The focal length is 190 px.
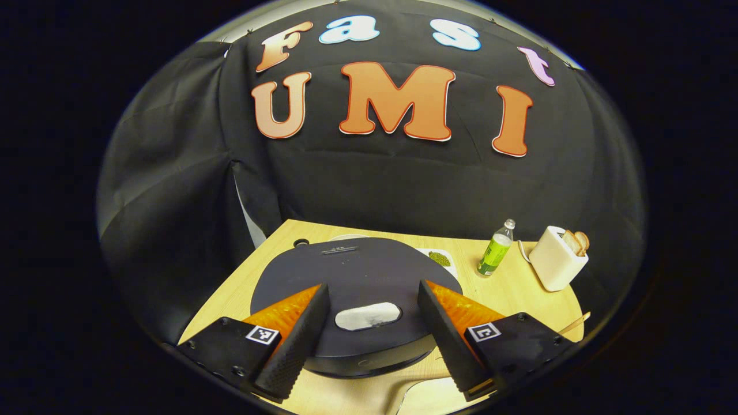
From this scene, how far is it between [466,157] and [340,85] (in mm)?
514

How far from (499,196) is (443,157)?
0.929ft

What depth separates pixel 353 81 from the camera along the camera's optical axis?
465mm

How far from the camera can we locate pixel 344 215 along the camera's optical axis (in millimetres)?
768

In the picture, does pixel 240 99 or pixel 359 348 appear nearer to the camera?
pixel 359 348

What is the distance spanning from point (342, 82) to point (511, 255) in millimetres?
934

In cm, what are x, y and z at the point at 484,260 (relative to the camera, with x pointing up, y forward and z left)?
(-16.1, 43.6, -33.2)

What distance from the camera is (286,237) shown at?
0.66 metres

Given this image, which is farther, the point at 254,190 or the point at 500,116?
the point at 254,190

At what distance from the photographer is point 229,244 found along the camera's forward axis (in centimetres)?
82.8

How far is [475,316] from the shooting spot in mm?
78

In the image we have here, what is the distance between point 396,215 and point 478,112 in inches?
21.05

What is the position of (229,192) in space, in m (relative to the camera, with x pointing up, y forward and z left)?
(0.111, 0.793, 0.758)

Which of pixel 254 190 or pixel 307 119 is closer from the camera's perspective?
pixel 307 119

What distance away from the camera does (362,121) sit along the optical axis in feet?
1.78

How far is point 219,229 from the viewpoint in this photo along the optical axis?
2.454ft

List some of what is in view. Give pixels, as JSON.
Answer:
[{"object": "dark rice cooker", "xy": [351, 276]}]

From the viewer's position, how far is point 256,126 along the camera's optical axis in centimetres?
67.8
